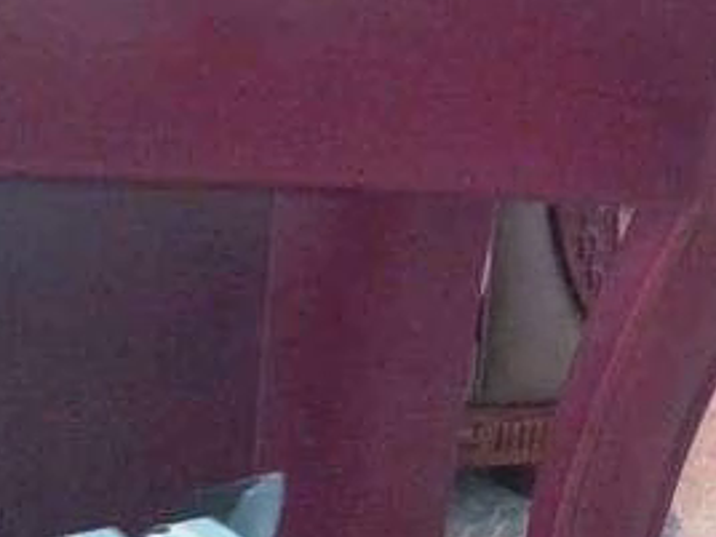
How far away from the viewer does pixel x=313, y=391 sit (meters)? Roughly is fine.
0.86 metres.

Could you estimate how far pixel x=372, y=452 is from the camera (meters)? Roughly is fine.
0.92 metres.

hey which is further back, pixel x=153, y=172 or pixel x=116, y=428
Pixel x=116, y=428.

Measure the straight-line distance from pixel x=698, y=311 to pixel x=634, y=375. [meters] Roughly is fine.
0.05 metres.

Identify the one closer to the camera: pixel x=46, y=140 or pixel x=698, y=311.
Pixel x=46, y=140.

how far apart pixel x=46, y=140 and pixel x=313, y=391
[meters] Roughly is fine.
0.53 metres.

